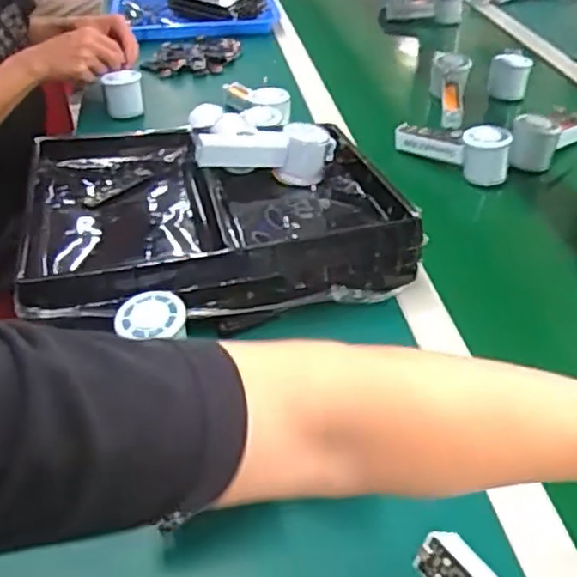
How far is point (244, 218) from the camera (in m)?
0.692
